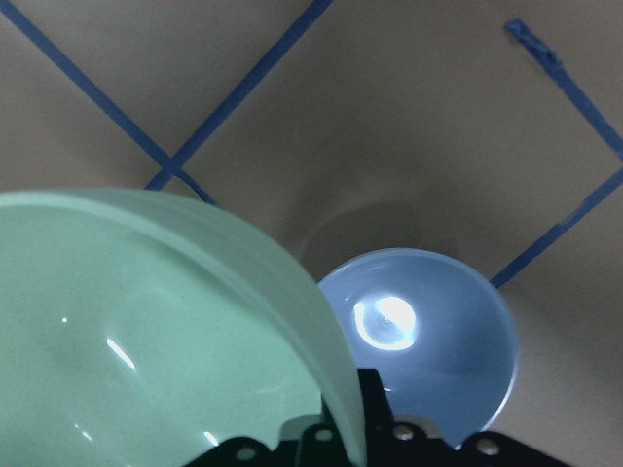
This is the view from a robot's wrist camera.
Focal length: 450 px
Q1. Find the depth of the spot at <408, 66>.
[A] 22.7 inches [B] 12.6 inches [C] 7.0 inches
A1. B

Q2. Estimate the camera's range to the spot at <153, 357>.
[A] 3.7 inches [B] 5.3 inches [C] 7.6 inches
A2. C

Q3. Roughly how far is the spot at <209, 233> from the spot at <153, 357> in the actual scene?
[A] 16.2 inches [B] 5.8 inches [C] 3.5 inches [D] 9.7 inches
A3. C

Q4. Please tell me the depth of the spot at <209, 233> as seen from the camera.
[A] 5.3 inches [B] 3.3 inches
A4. A

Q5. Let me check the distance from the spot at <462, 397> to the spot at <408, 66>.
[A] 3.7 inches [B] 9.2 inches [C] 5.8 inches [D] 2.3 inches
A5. B

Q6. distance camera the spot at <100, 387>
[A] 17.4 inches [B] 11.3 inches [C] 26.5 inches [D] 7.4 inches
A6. D

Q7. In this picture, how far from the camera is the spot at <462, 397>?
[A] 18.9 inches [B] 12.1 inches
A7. B

